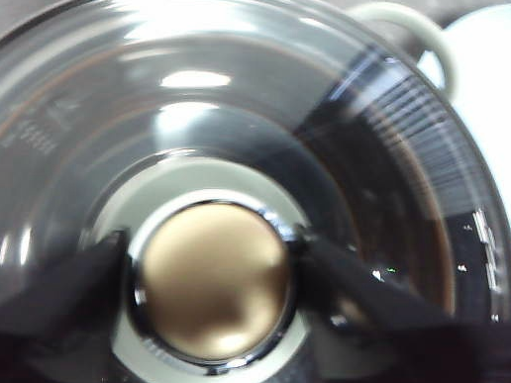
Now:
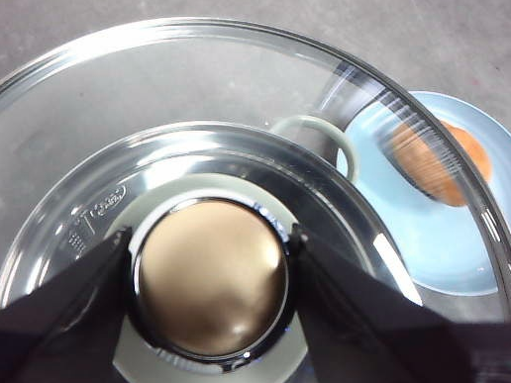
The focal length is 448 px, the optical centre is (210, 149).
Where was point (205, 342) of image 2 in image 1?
moved
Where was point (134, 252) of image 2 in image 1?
moved
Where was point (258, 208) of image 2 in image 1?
moved
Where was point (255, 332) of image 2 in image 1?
moved
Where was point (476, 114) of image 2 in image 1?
out of view
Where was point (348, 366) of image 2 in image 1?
on the gripper
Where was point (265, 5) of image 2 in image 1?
out of view
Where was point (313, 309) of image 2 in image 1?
on the gripper
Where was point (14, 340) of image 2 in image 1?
on the gripper
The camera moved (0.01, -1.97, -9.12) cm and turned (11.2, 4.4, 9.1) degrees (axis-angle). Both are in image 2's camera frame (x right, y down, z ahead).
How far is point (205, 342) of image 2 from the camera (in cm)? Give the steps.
Same point in image 1: it moved, so can't triangulate
Estimated depth ≈ 10.1 cm
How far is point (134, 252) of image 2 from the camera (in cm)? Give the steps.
Same point in image 1: it moved, so can't triangulate
Estimated depth ≈ 11.5 cm
